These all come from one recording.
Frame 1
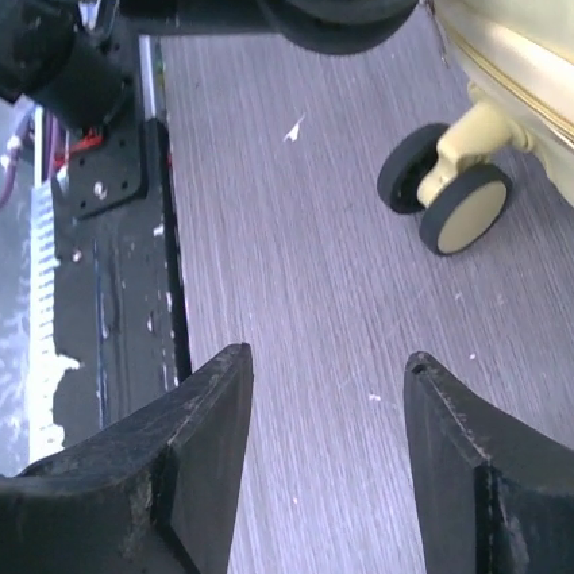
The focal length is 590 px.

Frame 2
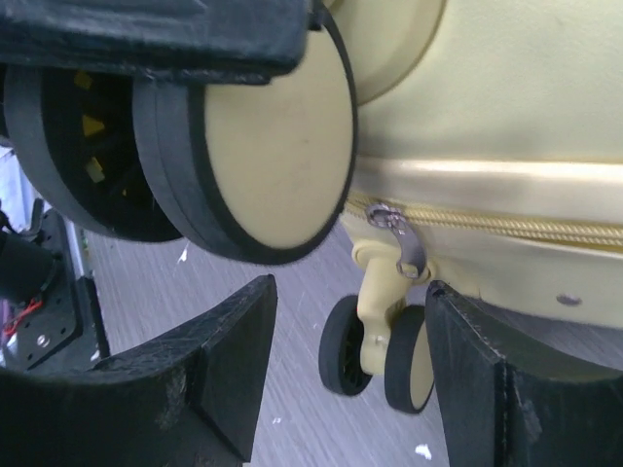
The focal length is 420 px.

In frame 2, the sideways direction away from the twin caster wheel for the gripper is right.
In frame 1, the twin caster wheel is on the right.
